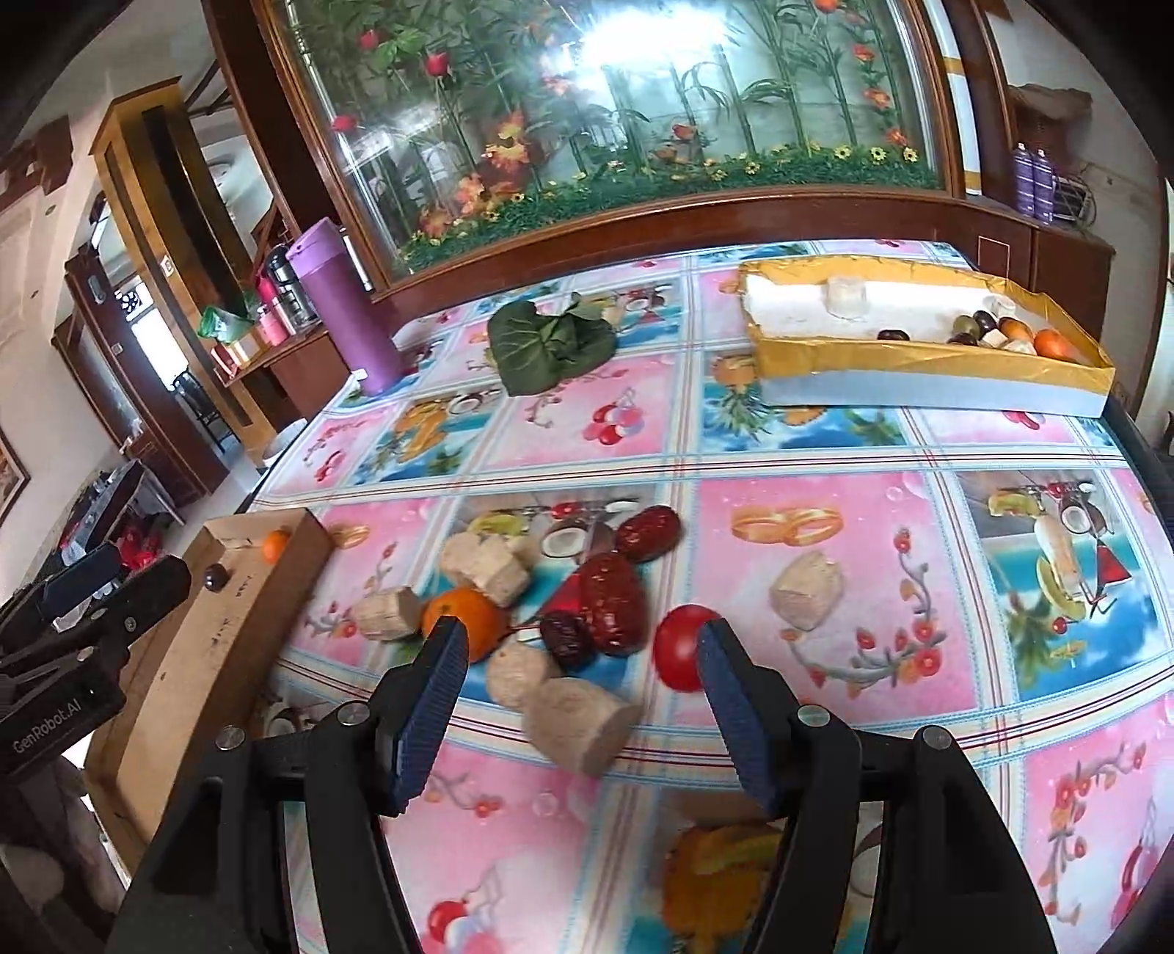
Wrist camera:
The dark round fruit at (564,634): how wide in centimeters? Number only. 1.8
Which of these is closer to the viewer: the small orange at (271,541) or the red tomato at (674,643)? red tomato
